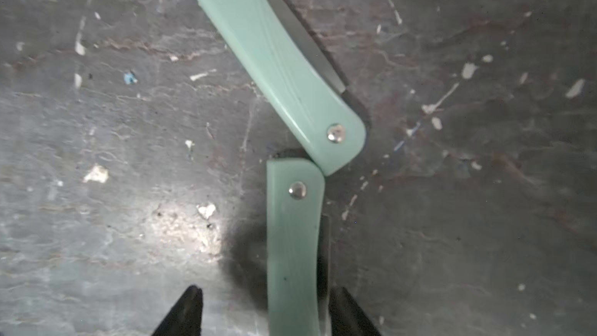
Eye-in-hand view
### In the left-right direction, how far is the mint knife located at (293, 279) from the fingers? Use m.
0.009 meters to the right, roughly.

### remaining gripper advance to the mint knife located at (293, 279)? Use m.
It's 0.008 meters.

